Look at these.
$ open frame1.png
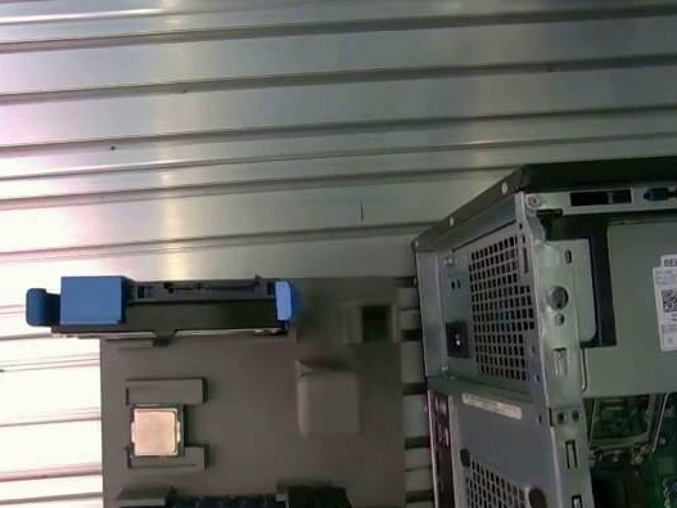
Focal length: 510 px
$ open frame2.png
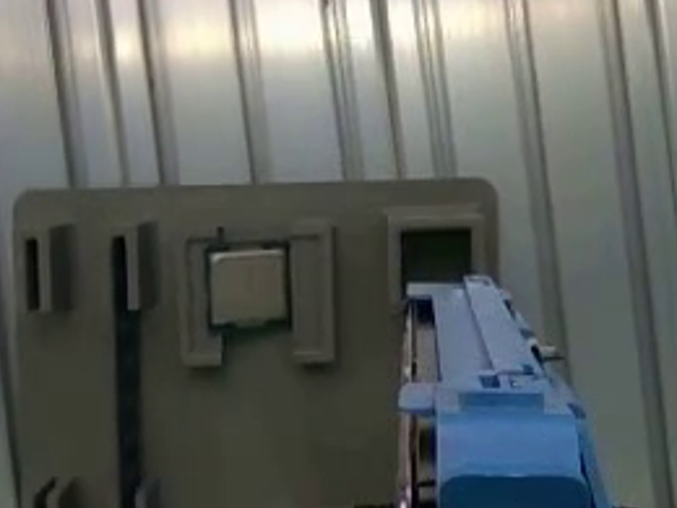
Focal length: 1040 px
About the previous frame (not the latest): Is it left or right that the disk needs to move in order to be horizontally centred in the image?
right
